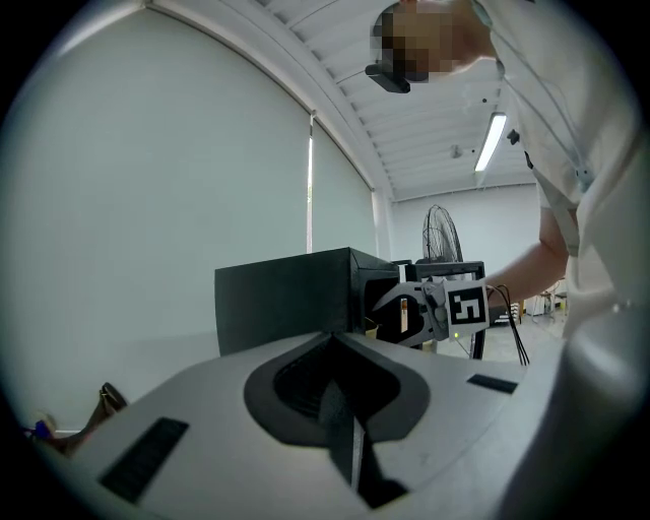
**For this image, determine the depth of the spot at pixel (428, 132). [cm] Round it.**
roughly 156 cm

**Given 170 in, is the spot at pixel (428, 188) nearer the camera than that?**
yes

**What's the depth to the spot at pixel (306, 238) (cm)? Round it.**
roughly 101 cm

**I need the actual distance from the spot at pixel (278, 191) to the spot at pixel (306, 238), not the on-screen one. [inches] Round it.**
roughly 13 in

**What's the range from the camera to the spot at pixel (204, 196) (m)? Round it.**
roughly 0.48 m

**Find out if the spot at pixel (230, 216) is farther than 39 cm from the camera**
yes

